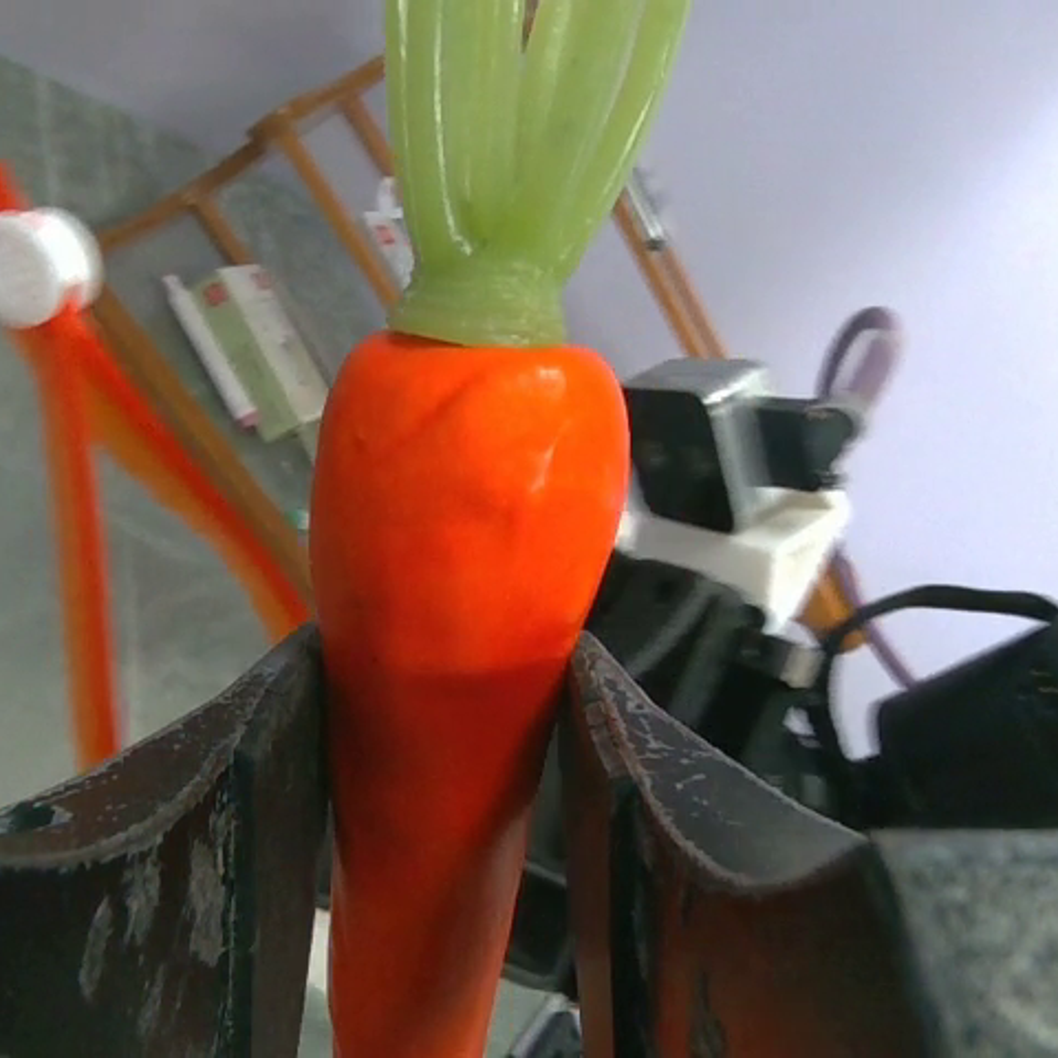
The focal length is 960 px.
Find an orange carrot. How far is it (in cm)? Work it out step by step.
Pixel: (468, 494)
Endpoints: (311, 503), (610, 540)
Size in pixels = sqrt((610 - 311)^2 + (540 - 503)^2) = 301 px
Physical size: about 3.8 cm
Depth = focal length * physical size / size in pixels = 960 * 3.8 / 301 = 12.1 cm
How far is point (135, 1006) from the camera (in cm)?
6.5
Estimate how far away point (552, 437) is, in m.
0.112
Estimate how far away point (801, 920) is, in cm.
4.4
